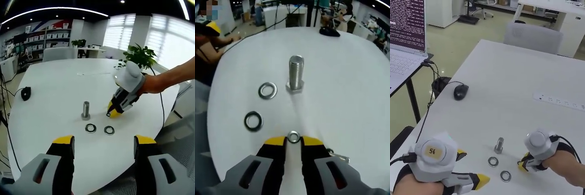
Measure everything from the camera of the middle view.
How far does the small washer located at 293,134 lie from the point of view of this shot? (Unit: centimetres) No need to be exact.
about 12 cm
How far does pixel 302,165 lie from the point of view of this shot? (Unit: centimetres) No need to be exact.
about 10 cm
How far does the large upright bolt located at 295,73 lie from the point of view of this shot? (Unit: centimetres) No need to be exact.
about 11 cm
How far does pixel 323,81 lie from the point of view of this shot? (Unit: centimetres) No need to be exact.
about 17 cm
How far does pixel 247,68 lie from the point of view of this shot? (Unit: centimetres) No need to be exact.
about 18 cm
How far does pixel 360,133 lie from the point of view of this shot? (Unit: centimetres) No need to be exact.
about 12 cm
